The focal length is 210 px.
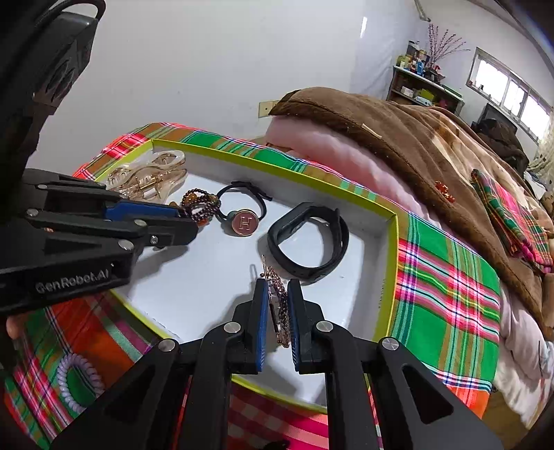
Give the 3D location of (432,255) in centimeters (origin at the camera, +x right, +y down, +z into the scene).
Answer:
(15.5, 2.4, 16.9)

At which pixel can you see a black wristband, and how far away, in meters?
(307, 238), 0.170 meters

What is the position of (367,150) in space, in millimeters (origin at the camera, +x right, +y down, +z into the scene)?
(147, -132, 304)

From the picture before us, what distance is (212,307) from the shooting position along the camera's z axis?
130 millimetres

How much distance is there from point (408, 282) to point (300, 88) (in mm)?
1250

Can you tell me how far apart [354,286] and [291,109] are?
1.175 feet

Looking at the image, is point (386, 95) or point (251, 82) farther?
point (386, 95)

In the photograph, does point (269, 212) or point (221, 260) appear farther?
point (269, 212)

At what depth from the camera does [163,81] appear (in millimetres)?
598

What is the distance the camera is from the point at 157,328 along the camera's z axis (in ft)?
0.297

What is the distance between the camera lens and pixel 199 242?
0.161 metres

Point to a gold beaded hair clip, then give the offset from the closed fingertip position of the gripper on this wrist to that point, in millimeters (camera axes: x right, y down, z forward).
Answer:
(277,305), offset (0, 8, -6)

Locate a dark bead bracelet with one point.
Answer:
(199, 204)

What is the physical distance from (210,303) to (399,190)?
0.993 ft

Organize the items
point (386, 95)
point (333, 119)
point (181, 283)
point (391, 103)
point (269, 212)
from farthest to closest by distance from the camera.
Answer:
1. point (386, 95)
2. point (391, 103)
3. point (333, 119)
4. point (269, 212)
5. point (181, 283)

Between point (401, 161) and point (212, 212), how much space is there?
0.290 metres

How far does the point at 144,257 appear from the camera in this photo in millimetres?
147

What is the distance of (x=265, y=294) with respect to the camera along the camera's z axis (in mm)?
104

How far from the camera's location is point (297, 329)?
3.08 inches

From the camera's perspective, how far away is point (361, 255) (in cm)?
16.4

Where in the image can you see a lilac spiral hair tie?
(78, 384)
